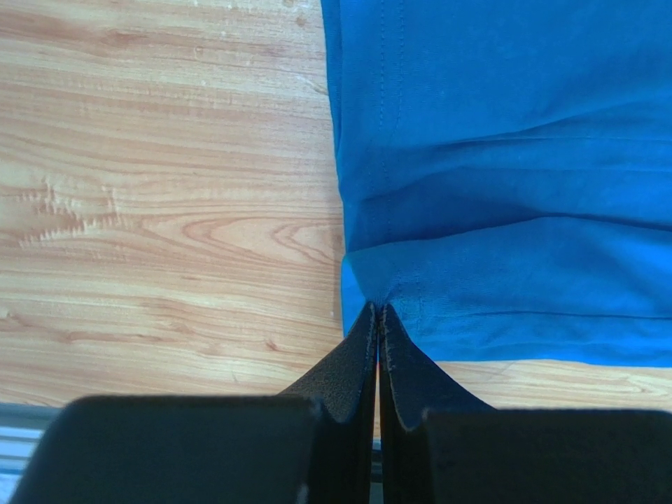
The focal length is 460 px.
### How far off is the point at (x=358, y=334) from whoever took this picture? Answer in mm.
Around 114 millimeters.

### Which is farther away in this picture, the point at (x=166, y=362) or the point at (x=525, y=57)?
I think the point at (x=166, y=362).

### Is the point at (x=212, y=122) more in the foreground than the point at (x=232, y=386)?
Yes

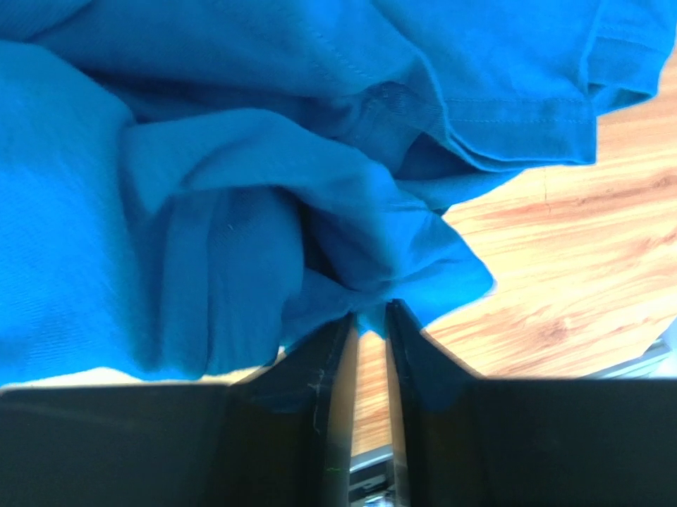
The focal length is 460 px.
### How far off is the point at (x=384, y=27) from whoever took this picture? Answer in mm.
Around 115 millimeters.

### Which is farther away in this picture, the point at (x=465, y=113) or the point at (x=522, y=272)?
I think the point at (x=522, y=272).

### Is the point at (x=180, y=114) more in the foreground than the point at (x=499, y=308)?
Yes

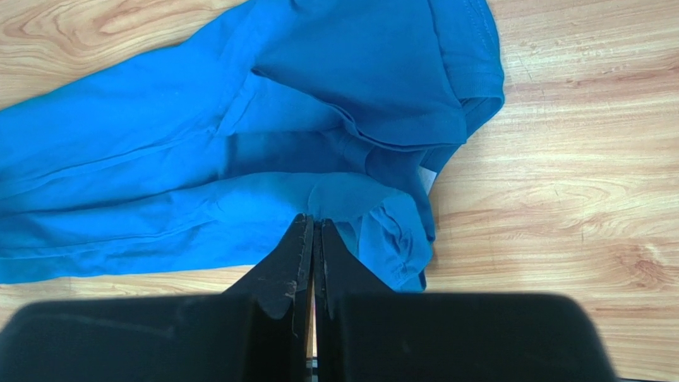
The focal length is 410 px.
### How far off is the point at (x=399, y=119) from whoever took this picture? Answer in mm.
Around 280 millimeters.

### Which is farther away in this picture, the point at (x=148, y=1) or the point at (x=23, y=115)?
I think the point at (x=23, y=115).

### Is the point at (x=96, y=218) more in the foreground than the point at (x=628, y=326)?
No

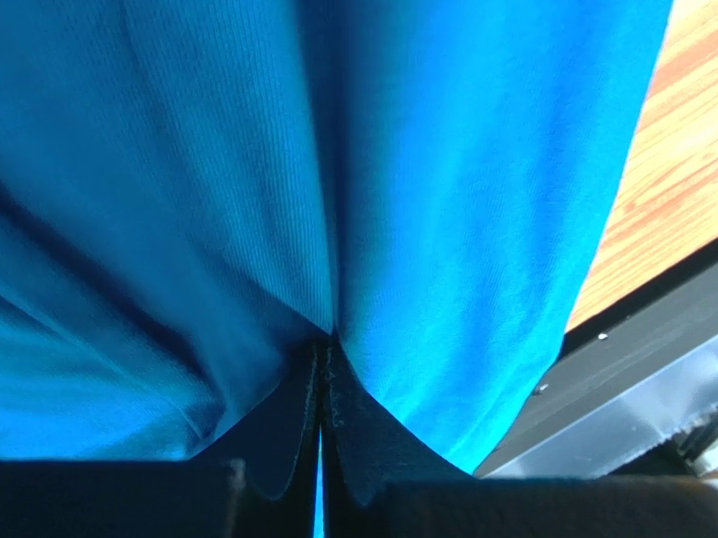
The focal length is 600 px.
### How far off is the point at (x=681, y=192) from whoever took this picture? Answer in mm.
Around 185 millimeters.

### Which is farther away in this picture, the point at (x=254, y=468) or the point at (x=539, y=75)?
I think the point at (x=539, y=75).

